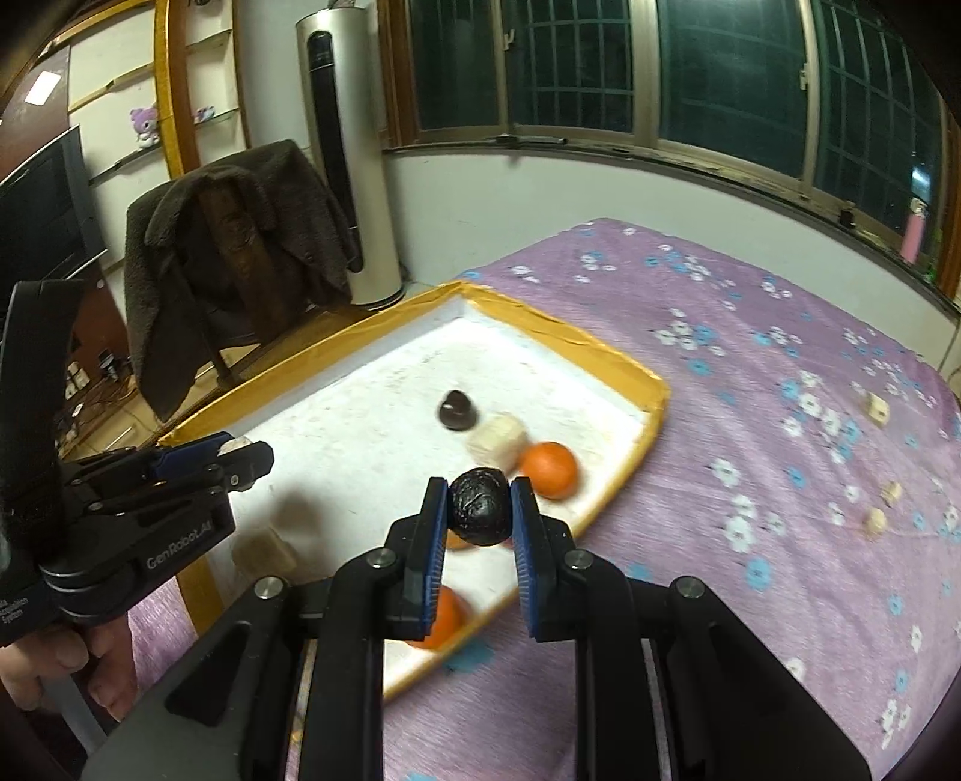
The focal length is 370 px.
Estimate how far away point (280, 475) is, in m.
0.221
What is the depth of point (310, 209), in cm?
78.6
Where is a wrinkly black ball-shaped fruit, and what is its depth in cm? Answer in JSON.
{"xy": [482, 516], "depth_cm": 10.7}
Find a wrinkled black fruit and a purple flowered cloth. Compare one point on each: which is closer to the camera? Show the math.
Wrinkled black fruit: at (458, 416), depth ≈ 24.2 cm
Purple flowered cloth: at (758, 483), depth ≈ 19.6 cm
Comparison: 19.6 < 24.2
Closer to the camera: purple flowered cloth
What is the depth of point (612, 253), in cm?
48.7
